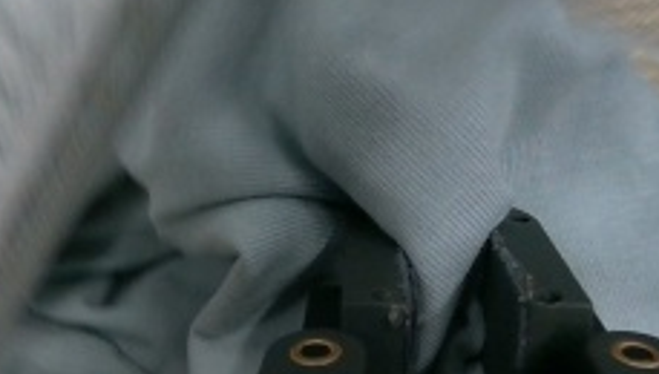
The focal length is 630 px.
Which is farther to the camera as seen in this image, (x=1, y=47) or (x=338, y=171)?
(x=1, y=47)

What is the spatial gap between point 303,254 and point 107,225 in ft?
0.17

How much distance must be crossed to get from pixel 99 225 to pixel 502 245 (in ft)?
0.27

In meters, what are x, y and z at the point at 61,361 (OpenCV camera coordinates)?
(-0.046, 0.030, 0.110)

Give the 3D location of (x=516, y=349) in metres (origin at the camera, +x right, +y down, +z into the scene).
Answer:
(0.022, 0.019, 0.071)

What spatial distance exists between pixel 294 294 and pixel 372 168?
24mm

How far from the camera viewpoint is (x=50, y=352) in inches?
4.33

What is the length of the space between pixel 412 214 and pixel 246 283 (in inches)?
1.10

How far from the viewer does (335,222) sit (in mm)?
98

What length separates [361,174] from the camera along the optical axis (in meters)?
0.09

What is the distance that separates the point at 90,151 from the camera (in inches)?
4.83

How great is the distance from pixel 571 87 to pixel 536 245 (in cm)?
6.5

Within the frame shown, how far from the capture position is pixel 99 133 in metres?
0.12

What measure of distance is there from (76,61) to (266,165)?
4.7 centimetres

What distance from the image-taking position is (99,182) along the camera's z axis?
0.13 meters

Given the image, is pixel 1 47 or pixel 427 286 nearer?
pixel 427 286

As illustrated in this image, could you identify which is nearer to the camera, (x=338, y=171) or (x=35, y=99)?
(x=338, y=171)

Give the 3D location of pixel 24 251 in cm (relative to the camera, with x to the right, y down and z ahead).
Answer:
(-5.4, 1.2, 11.6)

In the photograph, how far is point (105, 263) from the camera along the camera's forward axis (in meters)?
0.12

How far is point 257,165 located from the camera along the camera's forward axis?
3.98 inches

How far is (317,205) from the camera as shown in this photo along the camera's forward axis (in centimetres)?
9.8
